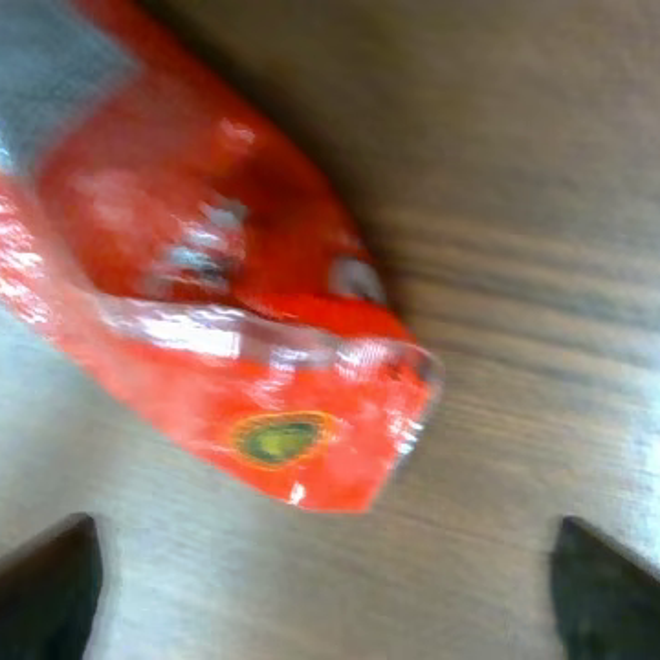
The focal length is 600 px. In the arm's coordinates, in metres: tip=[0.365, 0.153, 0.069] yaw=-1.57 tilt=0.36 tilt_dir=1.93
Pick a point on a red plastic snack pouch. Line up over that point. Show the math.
Red plastic snack pouch: pixel (147, 217)
Spot straight below the gripper: (391, 384)
Gap right in the image ≈ -0.049 m
Gap up in the image ≈ 0.036 m
Image right, in the arm's axes = (cos(yaw), sin(yaw)) = (cos(-1.57), sin(-1.57)) = (0.001, -1.000)
Image up, in the arm's axes = (-sin(yaw), cos(yaw)) = (1.000, 0.001)
Move = gap right · image right + gap up · image up = -0.049 · (0.001, -1.000) + 0.036 · (1.000, 0.001) = (0.036, 0.049) m
New position = tip + move = (0.365, 0.153) + (0.036, 0.049) = (0.401, 0.202) m
Length of the move = √(0.036² + 0.049²) = 0.061 m
Already lined up (within 0.02 m)? 0.061 ≥ 0.02, so no
